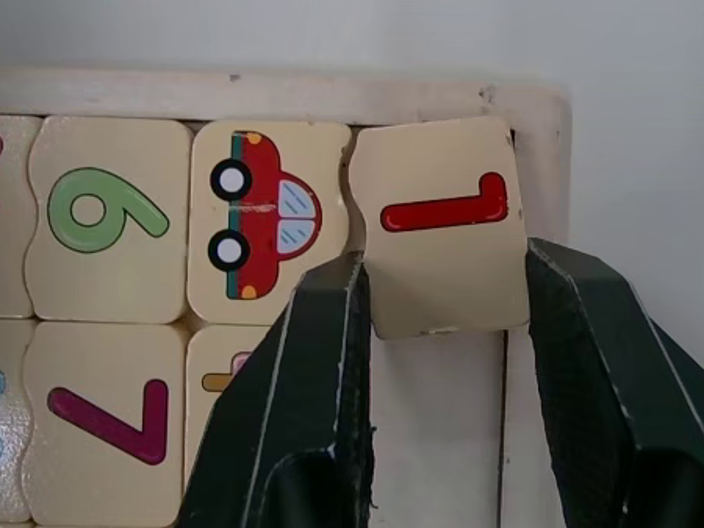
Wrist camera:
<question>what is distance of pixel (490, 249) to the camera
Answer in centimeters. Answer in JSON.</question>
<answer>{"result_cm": 9.7}</answer>
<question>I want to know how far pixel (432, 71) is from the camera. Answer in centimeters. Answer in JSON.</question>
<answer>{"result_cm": 10.5}</answer>
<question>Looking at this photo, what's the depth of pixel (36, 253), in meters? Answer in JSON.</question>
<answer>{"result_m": 0.108}</answer>
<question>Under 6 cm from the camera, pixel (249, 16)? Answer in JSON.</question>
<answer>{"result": false}</answer>
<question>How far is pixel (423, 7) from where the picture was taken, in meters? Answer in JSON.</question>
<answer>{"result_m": 0.105}</answer>
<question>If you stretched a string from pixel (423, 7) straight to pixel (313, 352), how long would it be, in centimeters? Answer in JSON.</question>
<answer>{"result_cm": 6.7}</answer>
